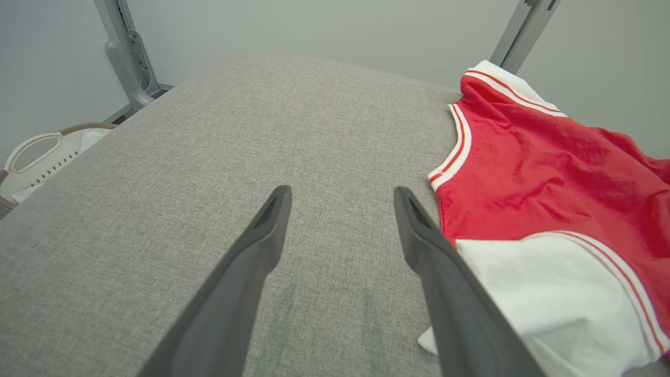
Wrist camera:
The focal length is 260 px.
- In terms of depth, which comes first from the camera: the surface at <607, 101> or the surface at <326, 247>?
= surface at <326, 247>
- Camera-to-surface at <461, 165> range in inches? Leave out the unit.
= 9.2
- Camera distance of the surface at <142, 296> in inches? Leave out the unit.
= 5.6
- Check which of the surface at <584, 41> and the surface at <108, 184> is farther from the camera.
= surface at <584, 41>
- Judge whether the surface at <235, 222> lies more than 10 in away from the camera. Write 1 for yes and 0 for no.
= 0
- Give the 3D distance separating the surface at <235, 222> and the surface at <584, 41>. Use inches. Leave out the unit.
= 31.4
